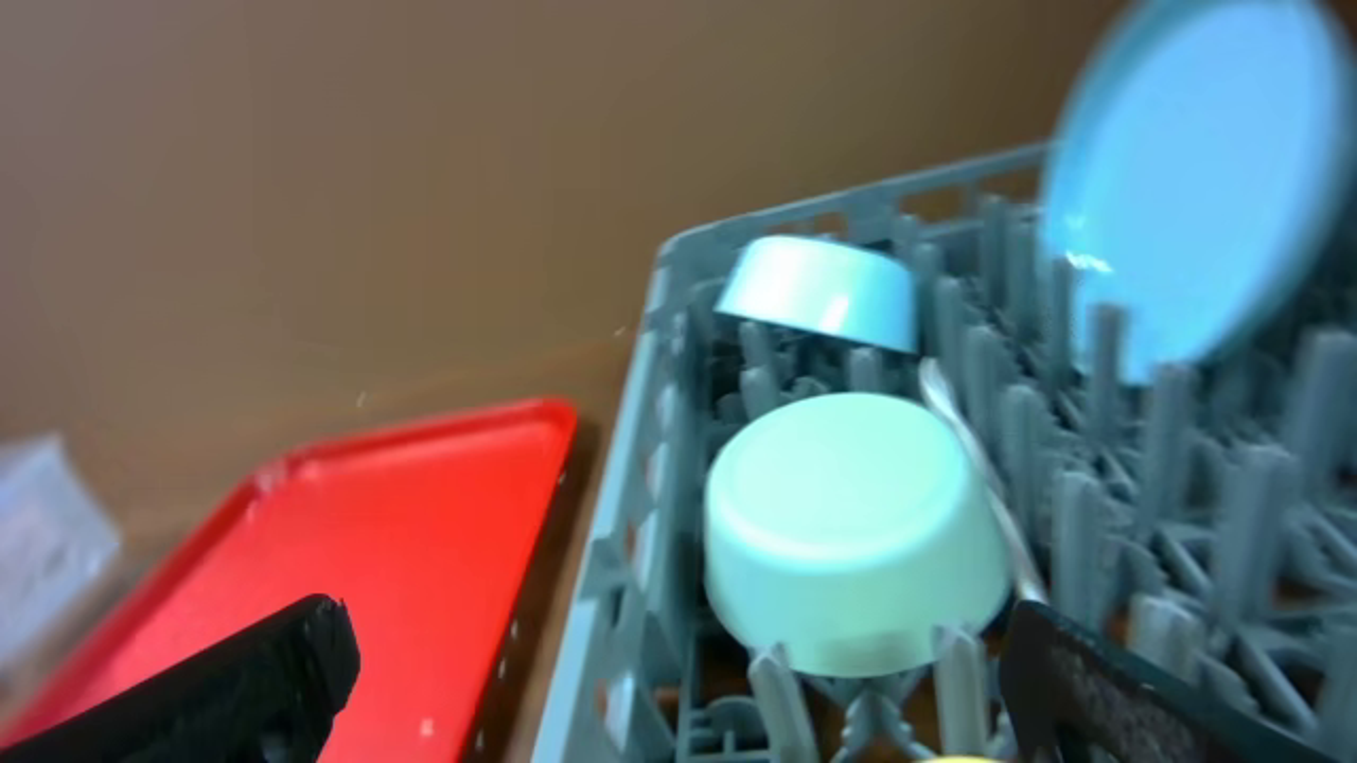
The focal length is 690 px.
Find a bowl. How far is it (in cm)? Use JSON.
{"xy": [851, 528], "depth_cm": 22.3}
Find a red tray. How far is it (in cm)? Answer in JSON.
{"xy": [319, 573], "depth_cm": 44.6}
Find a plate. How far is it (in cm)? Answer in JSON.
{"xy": [1199, 181], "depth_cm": 31.7}
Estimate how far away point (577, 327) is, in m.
0.64
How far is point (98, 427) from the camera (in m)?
0.73
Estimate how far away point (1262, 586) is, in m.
0.23
